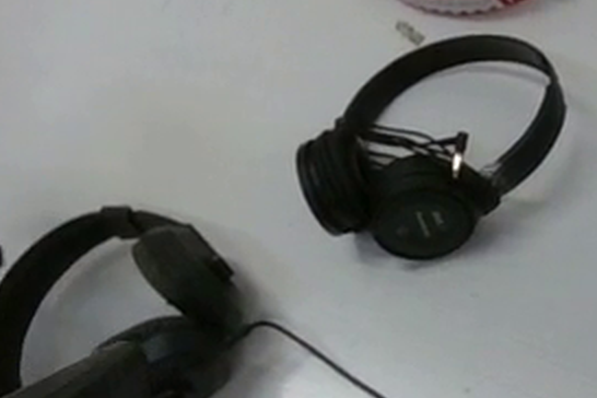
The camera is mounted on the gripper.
If fog creeps into the image from the top edge, which of the padded headband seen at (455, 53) or the headphones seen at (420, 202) is swallowed first?
Answer: the padded headband
Were the headphones exchanged with an item placed at the very middle of the picture, in which direction, left or right, would the item be carried?
Answer: right
Should a planner that only sees the right half of the picture be able to grasp the headphones?
Answer: yes
Would turning the camera to the right make the padded headband drift toward the edge of the frame?
Answer: no
If paint floods the photo upward from the bottom, does the headphones stay clear of it longer than the padded headband?
Answer: no
